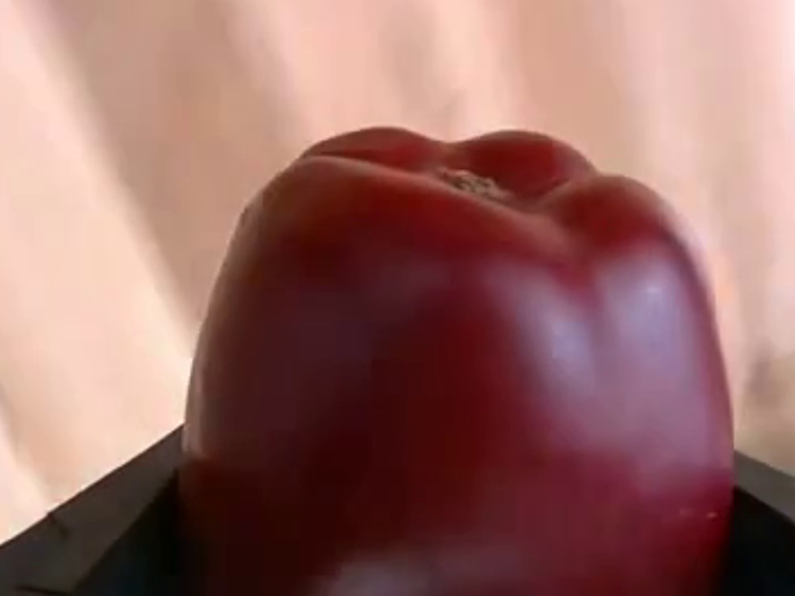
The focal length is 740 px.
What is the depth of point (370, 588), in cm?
7.1
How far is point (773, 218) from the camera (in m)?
0.210
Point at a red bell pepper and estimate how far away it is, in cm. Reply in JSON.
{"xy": [458, 474], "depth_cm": 6.8}
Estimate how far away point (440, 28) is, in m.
0.177
